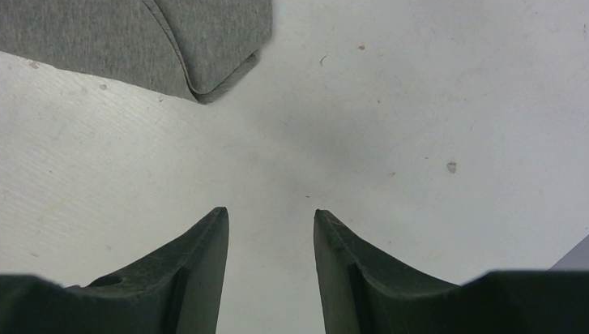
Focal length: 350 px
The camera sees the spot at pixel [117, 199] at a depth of ten inches.
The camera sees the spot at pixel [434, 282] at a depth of three inches.
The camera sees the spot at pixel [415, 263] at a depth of thirteen inches.
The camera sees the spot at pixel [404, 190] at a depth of twelve inches.
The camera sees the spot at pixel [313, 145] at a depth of eleven inches.
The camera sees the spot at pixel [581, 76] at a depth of twelve inches.
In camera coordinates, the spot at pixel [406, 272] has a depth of three inches.
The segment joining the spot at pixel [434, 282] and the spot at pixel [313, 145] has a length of eight inches.
